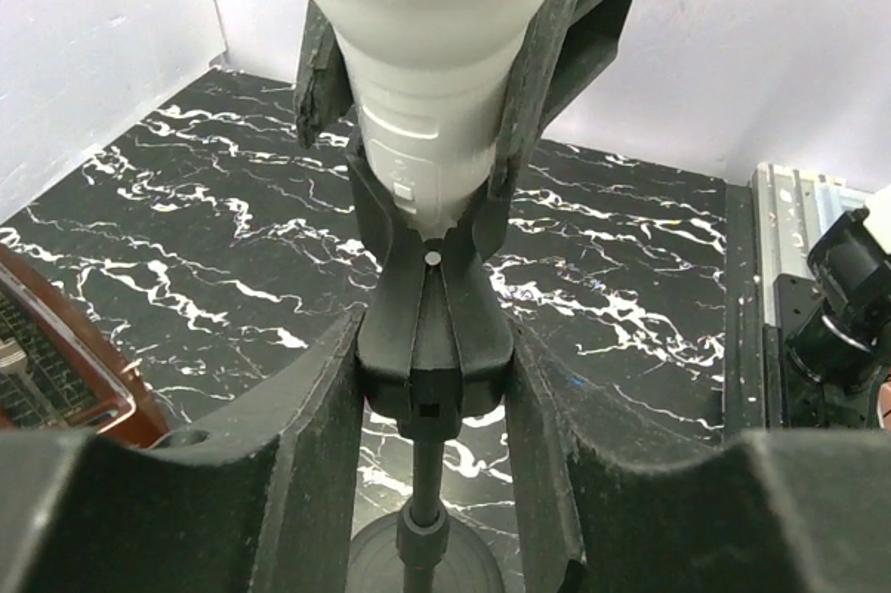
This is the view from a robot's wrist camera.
Q1. Relative to the gripper, how far over to the left or right is the brown metronome?
a) right 0.227 meters
b) left 0.227 meters
A1. b)

Q2. Along the approach direction, how far must the gripper still advance to reach the brown metronome?
a) 0.083 meters
b) 0.157 meters
A2. a)

